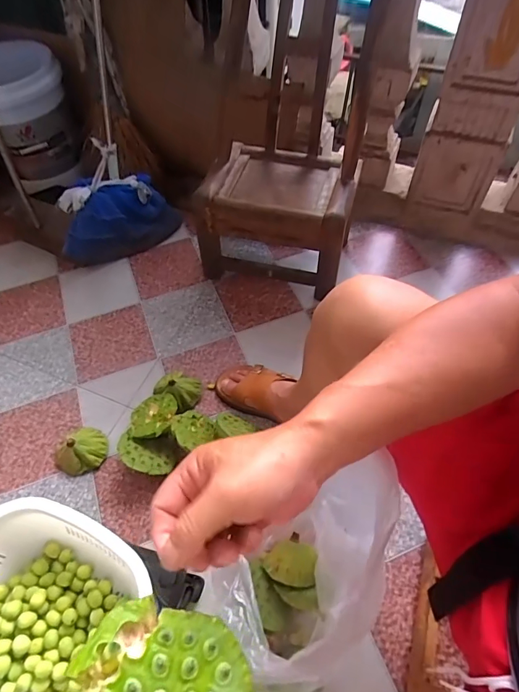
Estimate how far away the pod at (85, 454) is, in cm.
83.6
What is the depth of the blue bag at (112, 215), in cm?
115.5
